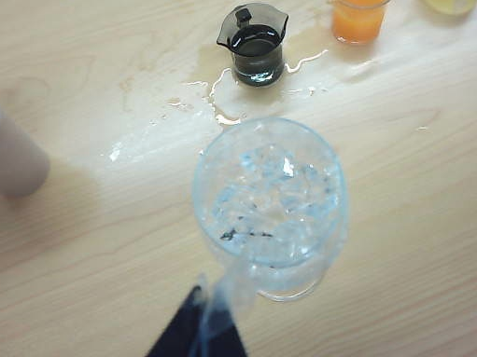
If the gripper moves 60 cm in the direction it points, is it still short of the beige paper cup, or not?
no
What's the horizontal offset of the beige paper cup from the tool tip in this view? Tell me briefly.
Should be 19.1 cm left.
